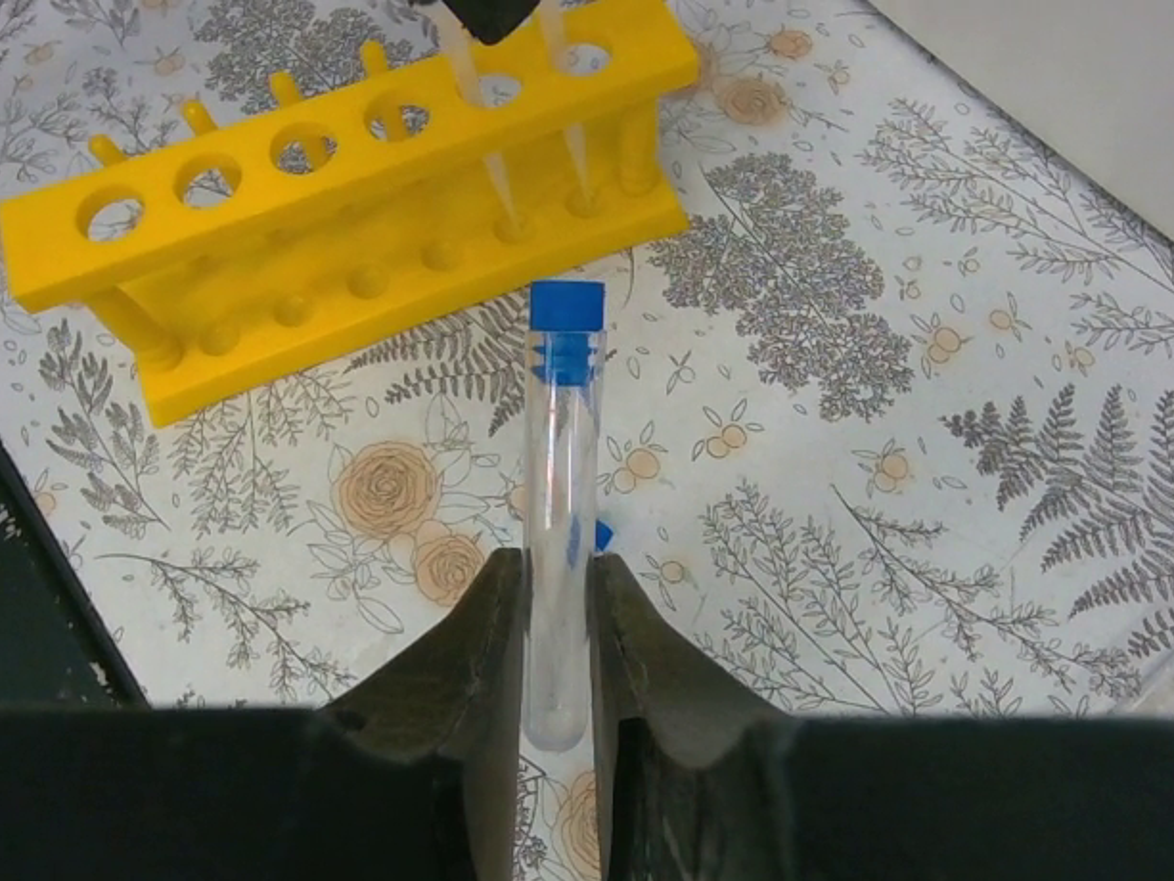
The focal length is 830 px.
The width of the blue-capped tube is 1.2 centimeters.
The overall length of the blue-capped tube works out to 8.3 centimeters.
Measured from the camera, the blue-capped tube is 13.2 centimeters away.
